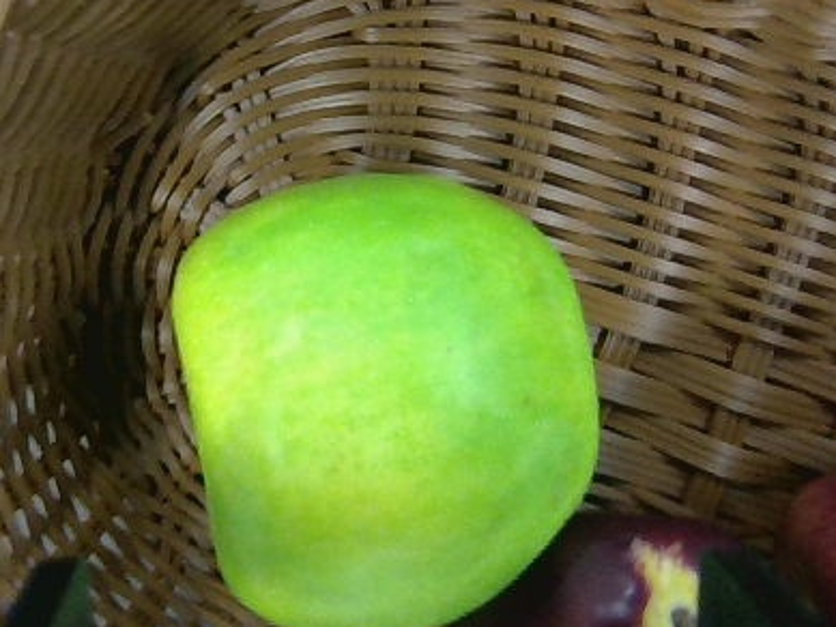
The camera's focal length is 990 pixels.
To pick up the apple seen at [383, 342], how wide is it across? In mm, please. Approximately 73 millimeters
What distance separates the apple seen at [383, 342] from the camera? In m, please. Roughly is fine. Approximately 0.16 meters
